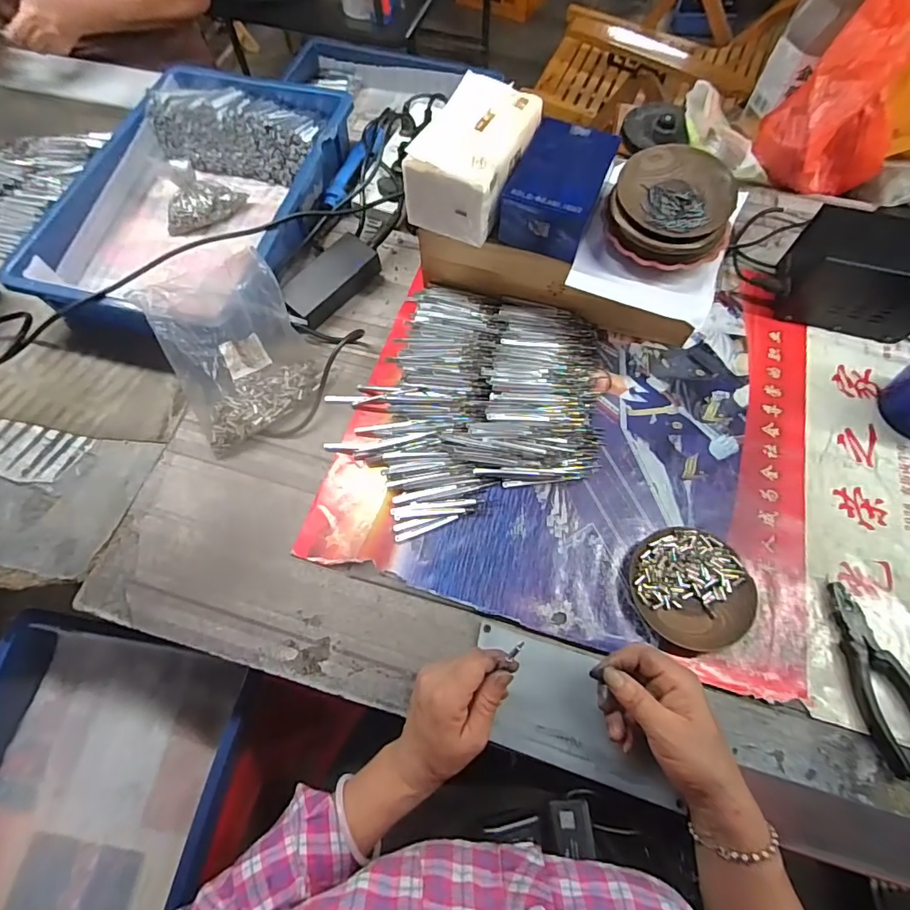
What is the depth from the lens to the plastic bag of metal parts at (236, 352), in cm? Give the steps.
Opposite edges: (191, 271), (276, 426)
Actual size parallel to the image plane ≈ 19.2 cm
Size in the image = √((276 - 191)² + (426 - 271)²) = 177 px
Focal length ≈ 500 px
Depth = focal length · actual size / size in the image = 500 · 19.2 / 177 = 54.2 cm
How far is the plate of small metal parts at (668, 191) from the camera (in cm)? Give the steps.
Opposite edges: (614, 190), (737, 190)
Actual size parallel to the image plane ≈ 12.7 cm
Size in the image = 737 - 614 = 123 px
Depth = focal length · actual size / size in the image = 500 · 12.7 / 123 = 51.6 cm
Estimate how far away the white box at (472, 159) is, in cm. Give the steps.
Opposite edges: (498, 80), (429, 232)
Actual size parallel to the image plane ≈ 18.2 cm
Size in the image = √((498 - 429)² + (232 - 80)²) = 167 px
Depth = focal length · actual size / size in the image = 500 · 18.2 / 167 = 54.5 cm
